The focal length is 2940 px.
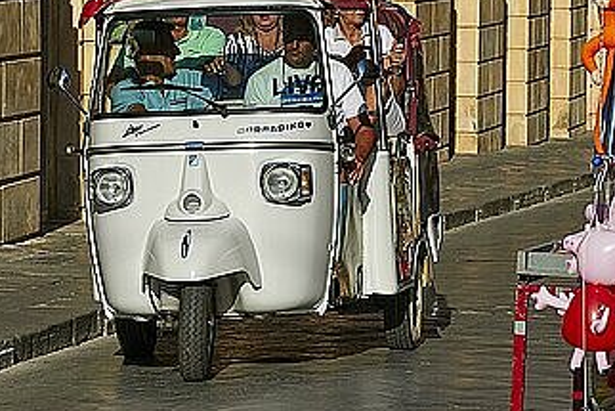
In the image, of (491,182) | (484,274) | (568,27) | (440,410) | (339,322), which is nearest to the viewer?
(440,410)

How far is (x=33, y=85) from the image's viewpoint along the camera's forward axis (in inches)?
786

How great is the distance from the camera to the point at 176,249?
44.1 ft

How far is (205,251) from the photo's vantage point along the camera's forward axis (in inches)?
530

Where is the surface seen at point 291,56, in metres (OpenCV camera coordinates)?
(-0.08, -0.73, 14.30)

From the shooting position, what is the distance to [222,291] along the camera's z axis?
13.8 m

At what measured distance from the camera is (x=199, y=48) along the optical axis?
1431 cm

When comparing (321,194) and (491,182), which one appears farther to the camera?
(491,182)

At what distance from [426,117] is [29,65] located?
4800mm

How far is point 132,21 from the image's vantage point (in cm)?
1433

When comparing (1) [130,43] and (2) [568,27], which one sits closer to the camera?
(1) [130,43]

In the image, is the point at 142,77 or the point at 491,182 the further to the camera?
the point at 491,182

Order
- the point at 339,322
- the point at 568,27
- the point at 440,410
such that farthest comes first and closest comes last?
the point at 568,27 → the point at 339,322 → the point at 440,410

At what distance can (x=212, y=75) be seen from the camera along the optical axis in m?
14.2

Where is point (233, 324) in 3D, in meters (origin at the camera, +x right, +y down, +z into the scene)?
(-0.41, 0.65, 16.26)

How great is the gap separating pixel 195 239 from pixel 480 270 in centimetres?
663

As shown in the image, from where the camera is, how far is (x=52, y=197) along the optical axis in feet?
71.0

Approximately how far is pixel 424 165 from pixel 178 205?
2.19 m

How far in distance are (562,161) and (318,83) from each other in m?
17.7

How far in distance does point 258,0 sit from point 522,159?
17.5m

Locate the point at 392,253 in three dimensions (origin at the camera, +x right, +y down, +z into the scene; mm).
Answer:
(418, 235, 14484)

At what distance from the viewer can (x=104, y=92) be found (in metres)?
14.2

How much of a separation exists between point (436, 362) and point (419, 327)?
0.57m
